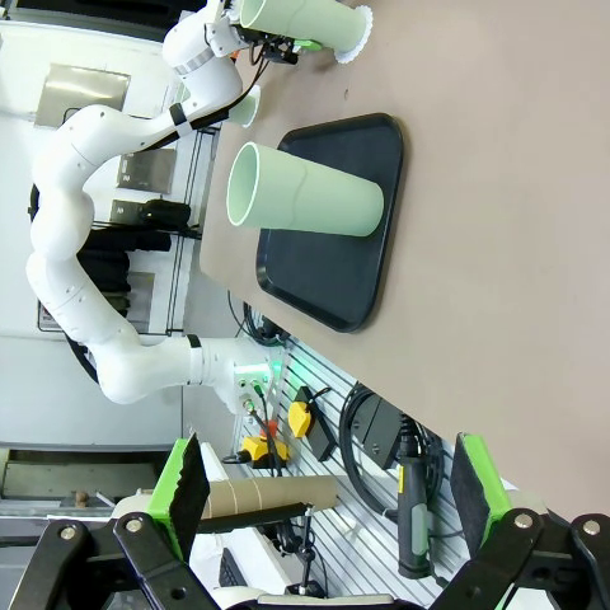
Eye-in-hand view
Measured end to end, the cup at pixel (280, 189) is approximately 7 inches.
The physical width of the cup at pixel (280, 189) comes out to 3 inches.
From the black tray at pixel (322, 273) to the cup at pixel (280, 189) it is 8 inches.
